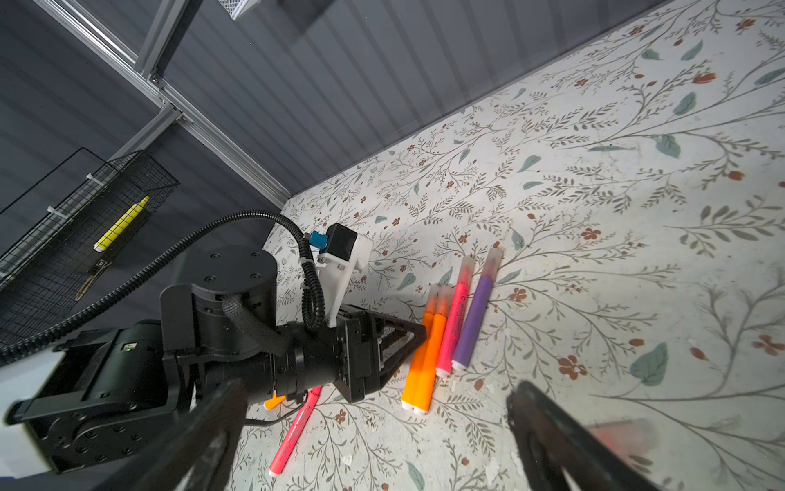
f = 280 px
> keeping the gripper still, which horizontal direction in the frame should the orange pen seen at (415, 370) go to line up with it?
Left
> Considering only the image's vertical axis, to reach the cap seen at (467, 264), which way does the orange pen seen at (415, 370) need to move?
Up
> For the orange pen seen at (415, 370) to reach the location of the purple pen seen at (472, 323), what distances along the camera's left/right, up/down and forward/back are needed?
59 millimeters to the right, 51 millimeters up and 10 millimeters back
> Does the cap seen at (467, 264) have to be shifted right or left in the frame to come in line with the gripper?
Left
